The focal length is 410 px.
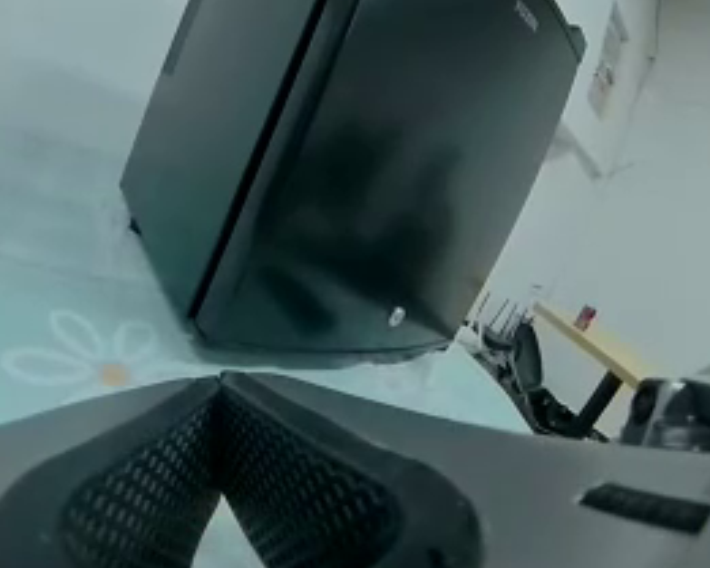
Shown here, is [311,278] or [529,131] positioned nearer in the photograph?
[311,278]

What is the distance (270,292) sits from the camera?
1.124 ft

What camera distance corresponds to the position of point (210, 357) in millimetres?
363

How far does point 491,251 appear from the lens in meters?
0.559

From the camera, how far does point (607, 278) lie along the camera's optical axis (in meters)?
2.505

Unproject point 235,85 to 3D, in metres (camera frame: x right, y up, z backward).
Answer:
(-0.102, 0.177, -0.327)

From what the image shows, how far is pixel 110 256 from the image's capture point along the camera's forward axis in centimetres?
40.5

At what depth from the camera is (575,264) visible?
8.634 ft

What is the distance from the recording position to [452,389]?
55.5 cm

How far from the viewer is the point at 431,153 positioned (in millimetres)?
375

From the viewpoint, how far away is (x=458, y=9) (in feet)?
1.010

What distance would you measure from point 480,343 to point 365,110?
1.921 m

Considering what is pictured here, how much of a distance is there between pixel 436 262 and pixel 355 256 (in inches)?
5.12

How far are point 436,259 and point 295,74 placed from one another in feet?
0.874

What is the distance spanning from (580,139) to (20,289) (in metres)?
2.330

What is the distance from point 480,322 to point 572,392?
38.50 inches

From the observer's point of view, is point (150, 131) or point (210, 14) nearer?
point (210, 14)

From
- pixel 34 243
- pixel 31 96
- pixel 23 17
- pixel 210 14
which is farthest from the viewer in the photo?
pixel 31 96

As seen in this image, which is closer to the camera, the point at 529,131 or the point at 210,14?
the point at 210,14

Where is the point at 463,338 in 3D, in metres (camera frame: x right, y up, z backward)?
(0.503, -0.257, -2.021)

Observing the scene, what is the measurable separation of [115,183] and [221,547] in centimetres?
57.9

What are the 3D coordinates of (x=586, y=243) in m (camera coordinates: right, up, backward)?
(1.457, 0.194, -2.597)

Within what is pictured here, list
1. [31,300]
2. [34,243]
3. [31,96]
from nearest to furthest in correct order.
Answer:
[31,300] → [34,243] → [31,96]
